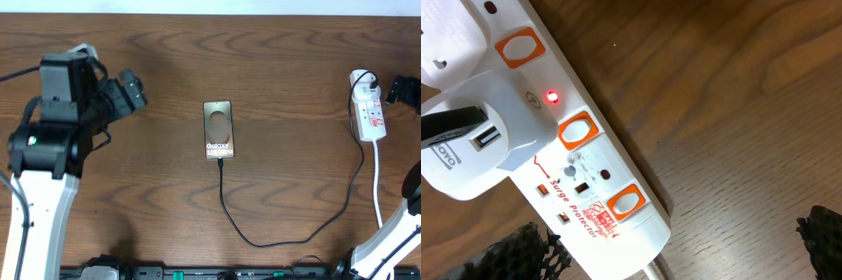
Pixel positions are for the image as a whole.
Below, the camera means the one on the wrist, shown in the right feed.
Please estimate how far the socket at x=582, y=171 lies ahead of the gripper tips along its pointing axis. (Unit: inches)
The socket at x=582, y=171 is 2.4 inches ahead.
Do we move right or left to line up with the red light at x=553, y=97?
Left for the red light at x=553, y=97.
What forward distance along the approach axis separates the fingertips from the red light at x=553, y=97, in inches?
Around 2.8 inches forward.
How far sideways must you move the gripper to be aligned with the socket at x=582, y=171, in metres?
Roughly 0.049 metres to the left.
